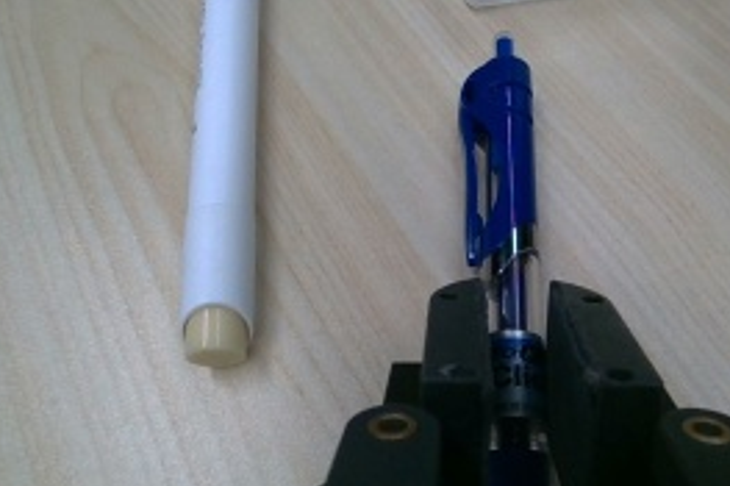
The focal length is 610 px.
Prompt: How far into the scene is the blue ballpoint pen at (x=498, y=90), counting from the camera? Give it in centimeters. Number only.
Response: 11.6

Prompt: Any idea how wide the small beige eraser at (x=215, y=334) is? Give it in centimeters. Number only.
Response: 1.1

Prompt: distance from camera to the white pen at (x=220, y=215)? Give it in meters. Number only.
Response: 0.115

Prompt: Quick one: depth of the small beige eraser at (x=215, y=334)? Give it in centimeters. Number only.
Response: 10.6

